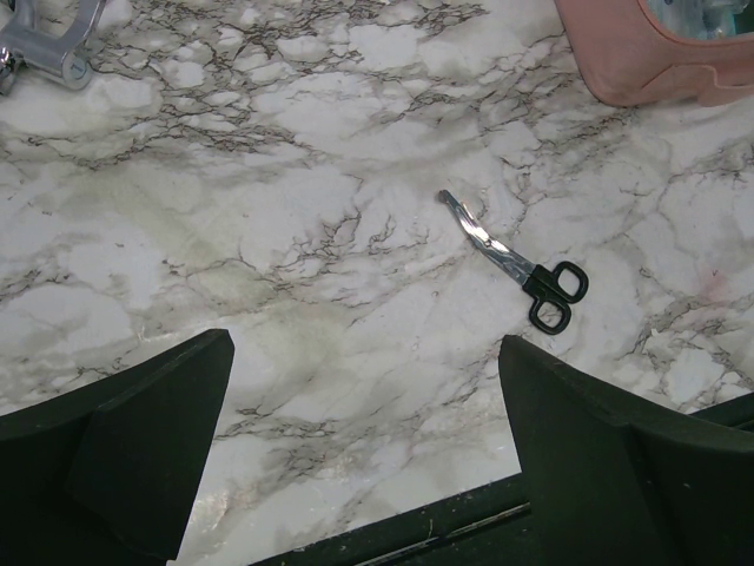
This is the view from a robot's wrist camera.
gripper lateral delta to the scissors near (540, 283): Right: 5.3 in
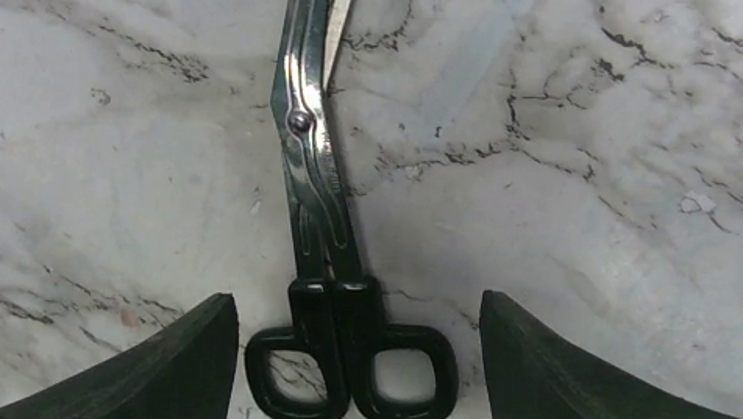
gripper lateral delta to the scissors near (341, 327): Left: 0.2 in
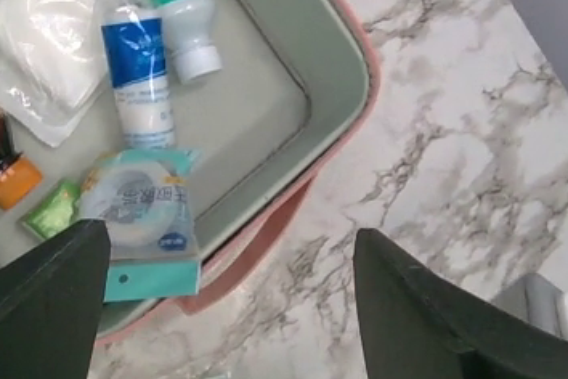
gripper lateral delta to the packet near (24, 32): Left: 4.8 in
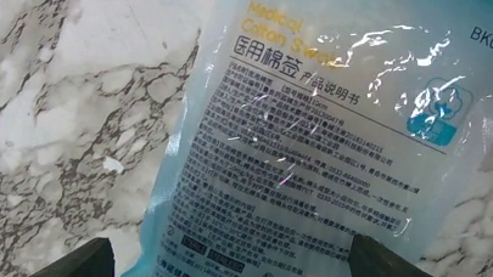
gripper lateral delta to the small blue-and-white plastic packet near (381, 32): Right: 1.8 in
